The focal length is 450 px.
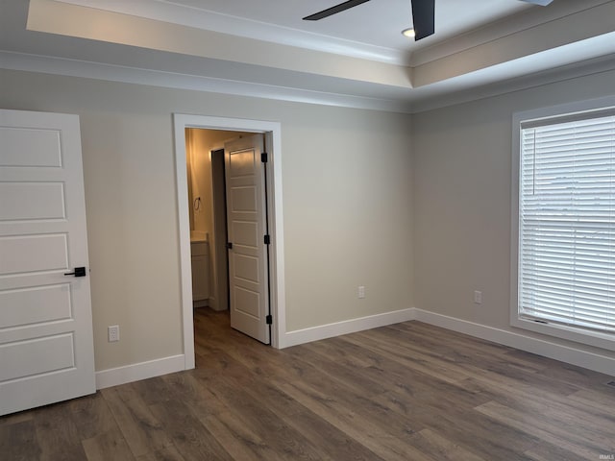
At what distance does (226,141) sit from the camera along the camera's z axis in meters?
5.09

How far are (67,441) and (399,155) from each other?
419 centimetres

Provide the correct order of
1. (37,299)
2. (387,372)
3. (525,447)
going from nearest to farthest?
1. (525,447)
2. (37,299)
3. (387,372)

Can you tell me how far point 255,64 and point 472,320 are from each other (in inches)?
131

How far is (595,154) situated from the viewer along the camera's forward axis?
370cm

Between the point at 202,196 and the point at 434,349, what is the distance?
373 cm

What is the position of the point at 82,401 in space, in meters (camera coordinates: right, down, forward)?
(-1.68, 1.28, 3.38)

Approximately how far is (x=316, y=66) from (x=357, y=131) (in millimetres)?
1274

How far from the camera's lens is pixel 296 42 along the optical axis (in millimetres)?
3676

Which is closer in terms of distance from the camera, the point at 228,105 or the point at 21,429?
the point at 21,429

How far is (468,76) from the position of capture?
156 inches

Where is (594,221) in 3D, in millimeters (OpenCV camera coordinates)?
(2366, -75, 3738)

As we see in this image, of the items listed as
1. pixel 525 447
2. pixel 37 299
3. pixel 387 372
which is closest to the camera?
pixel 525 447

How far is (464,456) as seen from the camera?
8.44ft

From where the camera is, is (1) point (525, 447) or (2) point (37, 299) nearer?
(1) point (525, 447)

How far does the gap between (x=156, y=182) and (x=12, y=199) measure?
104 cm

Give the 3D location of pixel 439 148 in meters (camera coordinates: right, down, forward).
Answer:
(1.47, -0.91, 5.04)

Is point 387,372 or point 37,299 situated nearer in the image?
point 37,299

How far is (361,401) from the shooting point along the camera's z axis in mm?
3301

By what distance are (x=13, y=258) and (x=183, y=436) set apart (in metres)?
1.69

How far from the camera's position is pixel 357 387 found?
11.6 feet

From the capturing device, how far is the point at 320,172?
15.4ft

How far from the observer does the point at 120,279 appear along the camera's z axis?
12.1 ft
